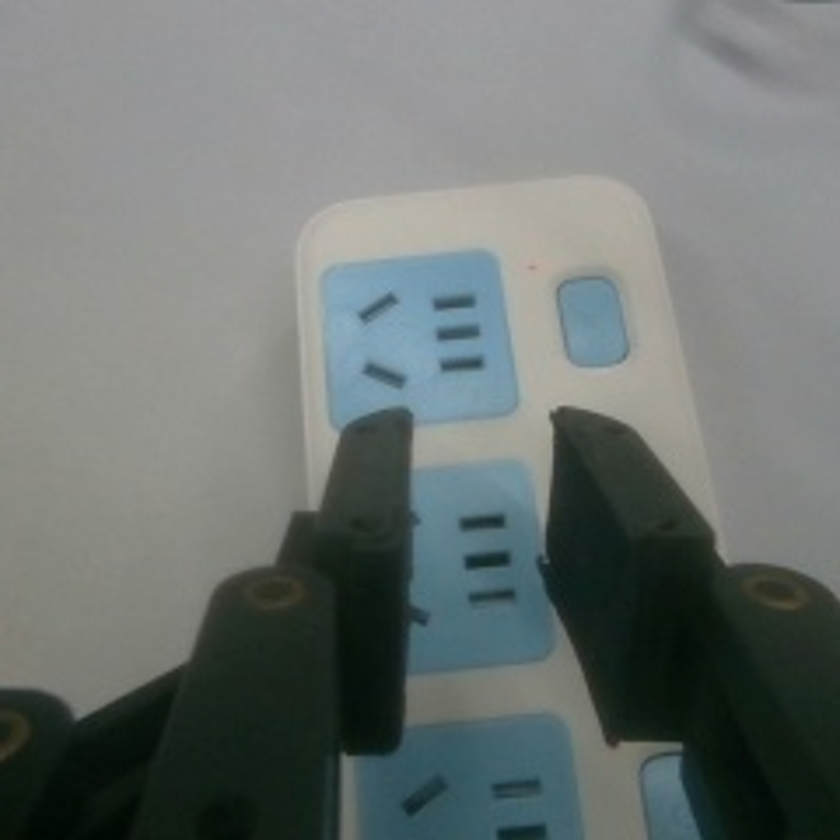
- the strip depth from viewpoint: 143 mm
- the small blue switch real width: 11 mm
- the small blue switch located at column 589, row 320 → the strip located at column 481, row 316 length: 20 mm
